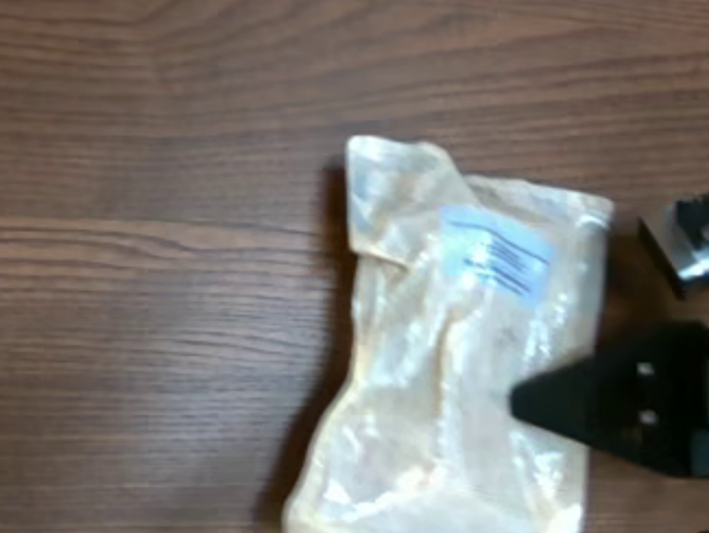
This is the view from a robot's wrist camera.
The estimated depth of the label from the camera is 32.0 cm.
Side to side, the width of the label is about 3.1 cm.
